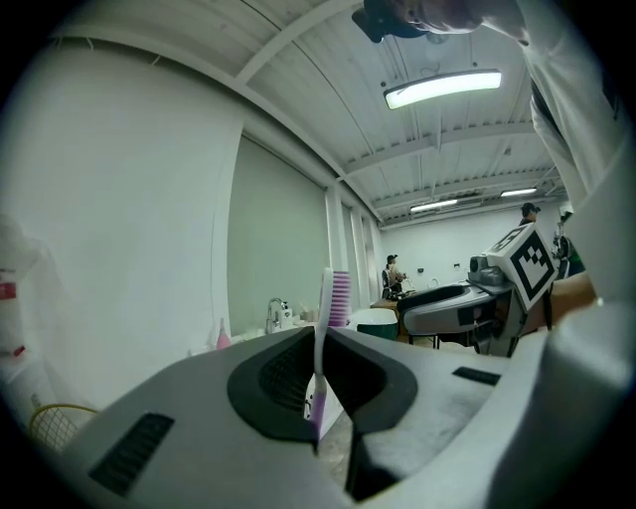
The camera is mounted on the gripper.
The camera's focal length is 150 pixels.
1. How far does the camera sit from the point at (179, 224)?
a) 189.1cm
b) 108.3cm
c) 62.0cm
c) 62.0cm
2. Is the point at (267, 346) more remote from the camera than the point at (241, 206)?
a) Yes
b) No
b) No
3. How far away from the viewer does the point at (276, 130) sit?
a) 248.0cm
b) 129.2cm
b) 129.2cm
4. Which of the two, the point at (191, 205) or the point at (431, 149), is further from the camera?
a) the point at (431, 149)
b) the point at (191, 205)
a) the point at (431, 149)
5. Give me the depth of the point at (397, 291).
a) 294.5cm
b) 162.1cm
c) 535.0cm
a) 294.5cm
